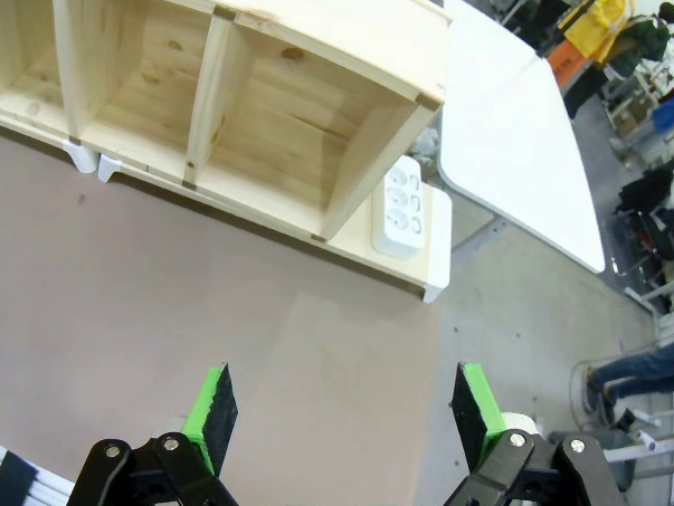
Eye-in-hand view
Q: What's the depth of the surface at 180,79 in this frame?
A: Around 55.9 centimeters.
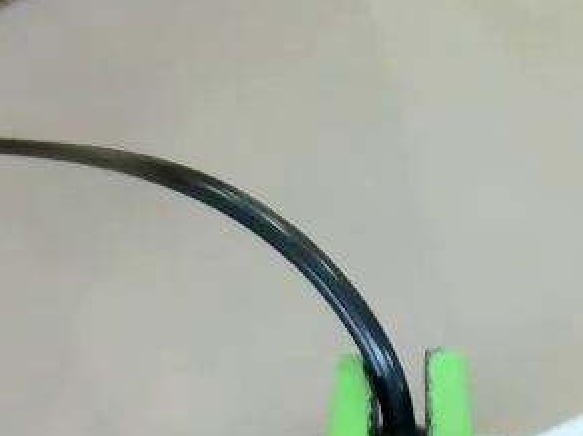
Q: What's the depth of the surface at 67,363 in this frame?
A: Around 43.6 centimeters.
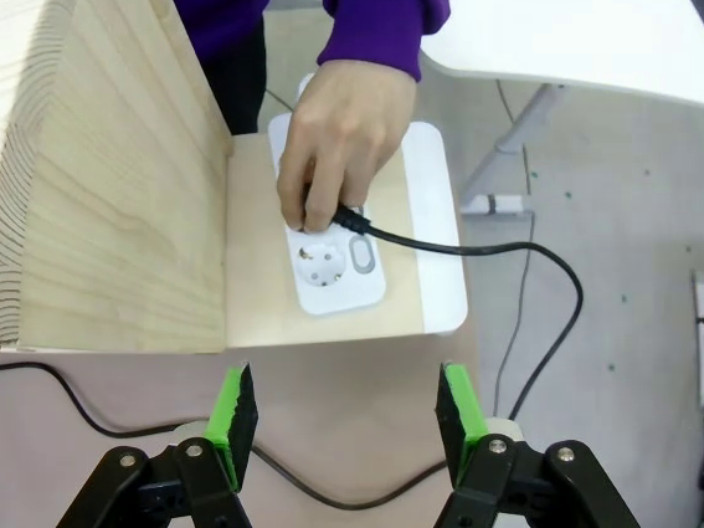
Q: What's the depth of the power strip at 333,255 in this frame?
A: Around 34.6 centimeters.
